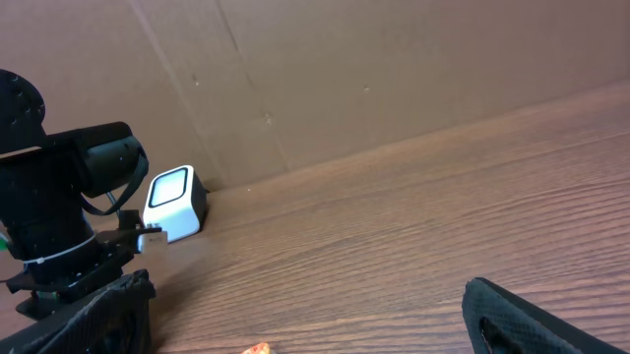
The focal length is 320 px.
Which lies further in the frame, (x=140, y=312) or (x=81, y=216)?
(x=81, y=216)

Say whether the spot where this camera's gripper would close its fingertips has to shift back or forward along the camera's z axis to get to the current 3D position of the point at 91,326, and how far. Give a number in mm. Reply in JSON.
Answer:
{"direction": "back", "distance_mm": 26}

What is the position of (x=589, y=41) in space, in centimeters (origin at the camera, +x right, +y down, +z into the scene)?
(44.8, -21.6, 51.2)

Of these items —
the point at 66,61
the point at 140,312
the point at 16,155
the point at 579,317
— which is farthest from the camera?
the point at 66,61

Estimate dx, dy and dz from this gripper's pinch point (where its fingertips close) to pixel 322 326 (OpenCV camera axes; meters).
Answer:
(0.010, 0.109, 0.206)

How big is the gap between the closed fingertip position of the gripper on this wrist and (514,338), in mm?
52

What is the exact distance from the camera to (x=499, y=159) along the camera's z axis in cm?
44.2

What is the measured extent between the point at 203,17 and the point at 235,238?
14.75 inches

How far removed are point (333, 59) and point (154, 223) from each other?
414 millimetres

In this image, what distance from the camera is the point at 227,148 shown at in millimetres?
650

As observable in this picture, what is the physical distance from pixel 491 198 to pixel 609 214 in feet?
0.342

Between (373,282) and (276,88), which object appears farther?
(276,88)

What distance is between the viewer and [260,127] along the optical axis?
24.53 inches

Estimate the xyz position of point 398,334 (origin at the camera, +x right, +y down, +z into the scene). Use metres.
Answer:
(0.073, 0.136, 0.269)

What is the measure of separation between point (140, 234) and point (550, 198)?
0.457m

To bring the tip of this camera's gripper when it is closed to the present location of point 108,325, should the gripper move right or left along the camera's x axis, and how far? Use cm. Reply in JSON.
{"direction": "left", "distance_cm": 4.8}

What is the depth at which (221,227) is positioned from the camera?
1.776 feet

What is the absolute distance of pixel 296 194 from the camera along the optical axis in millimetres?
557

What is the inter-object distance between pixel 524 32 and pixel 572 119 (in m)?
0.160

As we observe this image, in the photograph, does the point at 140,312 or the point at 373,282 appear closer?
the point at 140,312

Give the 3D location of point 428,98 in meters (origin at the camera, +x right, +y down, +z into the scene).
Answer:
(0.209, -0.137, 0.572)

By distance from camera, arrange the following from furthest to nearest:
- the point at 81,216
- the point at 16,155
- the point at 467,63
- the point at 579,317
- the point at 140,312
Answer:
the point at 467,63 → the point at 81,216 → the point at 16,155 → the point at 579,317 → the point at 140,312

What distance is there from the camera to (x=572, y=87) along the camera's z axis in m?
0.544

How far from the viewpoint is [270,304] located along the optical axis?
348 millimetres

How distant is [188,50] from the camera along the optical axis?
1.854ft

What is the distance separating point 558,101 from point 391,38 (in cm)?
30.3

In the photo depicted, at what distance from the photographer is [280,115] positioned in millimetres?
608
